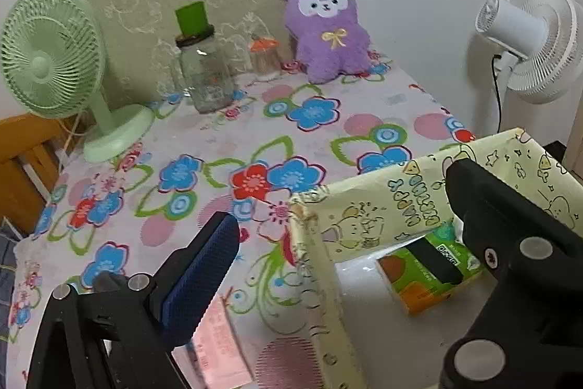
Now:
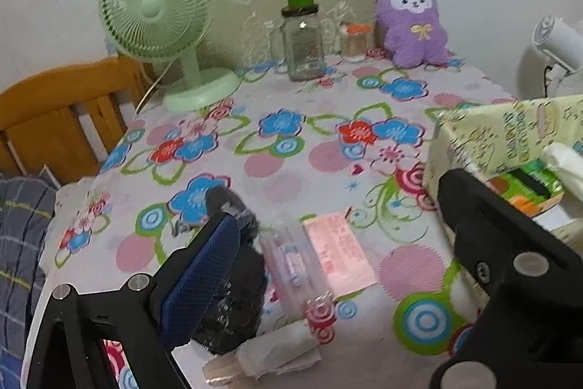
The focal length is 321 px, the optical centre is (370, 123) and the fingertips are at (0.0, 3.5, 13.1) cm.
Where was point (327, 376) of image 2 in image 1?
out of view
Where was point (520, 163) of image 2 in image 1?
[428, 227]
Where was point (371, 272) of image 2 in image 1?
[245, 370]
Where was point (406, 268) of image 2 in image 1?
[283, 365]
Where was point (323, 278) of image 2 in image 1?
[200, 374]
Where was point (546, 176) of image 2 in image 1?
[458, 250]
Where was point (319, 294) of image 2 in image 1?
out of view
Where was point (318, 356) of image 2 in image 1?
out of view
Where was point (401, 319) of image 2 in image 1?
out of view
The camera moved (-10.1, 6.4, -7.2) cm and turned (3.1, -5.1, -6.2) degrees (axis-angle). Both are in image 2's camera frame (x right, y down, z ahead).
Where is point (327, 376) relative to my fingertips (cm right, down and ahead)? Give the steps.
Match in image 1: out of view, so can't triangulate
Depth by eye ≈ 17.3 cm
Right of the camera ≈ -3.0 cm
Down from the camera ≈ 17.9 cm
From the fingertips = (right, down, depth) - fingertips = (-3.0, 17.9, 17.3) - (0.0, 3.5, 13.1) = (-3.0, 14.4, 4.2) cm
Would the fingertips close on that exact spot? no
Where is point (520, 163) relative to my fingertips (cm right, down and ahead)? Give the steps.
Match in image 1: (428, 227)
Lens distortion: large, but it mostly cancels out here
Without the rotation = (428, 227) rotated by (-3.1, 5.1, 6.2) degrees = (446, 256)
Disparity in y = 256 - 163 = 93 px
Pixels from centre = 256 - 123 = 133 px
Depth = (focal length * move down - pixels from centre * move ahead) / disparity = (321 * 6.4 - 133 * (-7.2)) / 93 = (2054.4 - (-957.6)) / 93 = 3012 / 93 = 32.4 cm
Right of the camera ≈ 16.5 cm
Down from the camera ≈ 4.4 cm
From the fingertips = (right, down, depth) - fingertips = (16.5, 4.4, 32.4) - (0.0, 3.5, 13.1) = (16.5, 0.9, 19.3) cm
Would the fingertips close on that exact spot? no
